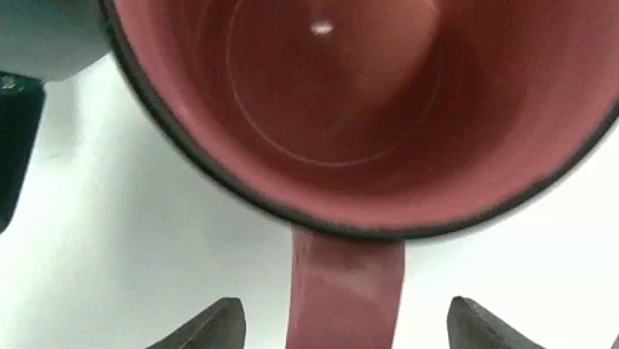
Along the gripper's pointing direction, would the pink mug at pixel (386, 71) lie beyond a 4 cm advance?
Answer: yes
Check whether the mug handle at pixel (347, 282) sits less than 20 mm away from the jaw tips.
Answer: no
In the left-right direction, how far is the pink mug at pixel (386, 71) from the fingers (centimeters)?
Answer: right by 1.4
